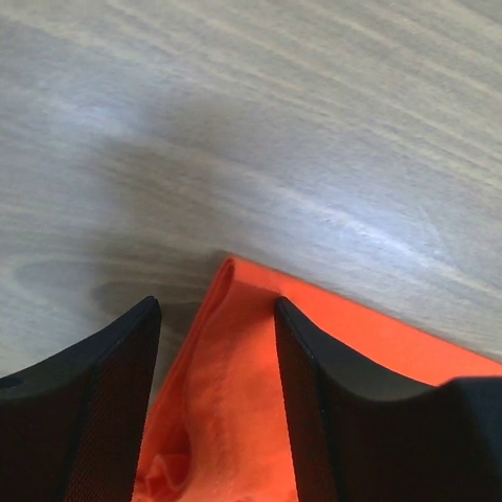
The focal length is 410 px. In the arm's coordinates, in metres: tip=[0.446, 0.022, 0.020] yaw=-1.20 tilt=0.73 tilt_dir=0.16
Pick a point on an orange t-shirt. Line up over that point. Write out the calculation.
Orange t-shirt: pixel (215, 439)
Spot straight below the gripper: (216, 301)
Offset right in the picture: about -0.002 m
Offset up in the picture: about -0.051 m
Picture right, in the arm's axes = (cos(yaw), sin(yaw)) = (cos(-1.20), sin(-1.20)) = (0.362, -0.932)
Picture up, in the arm's axes = (-sin(yaw), cos(yaw)) = (0.932, 0.362)
Move = offset right * picture right + offset up * picture up = -0.002 * (0.362, -0.932) + (-0.051) * (0.932, 0.362) = (-0.048, -0.017) m
New position = tip + move = (0.446, 0.022) + (-0.048, -0.017) = (0.398, 0.005) m
Length of the move = sqrt((-0.048)^2 + (-0.017)^2) = 0.051 m
Lined up to begin with (within 0.02 m)? 0.051 >= 0.02, so no
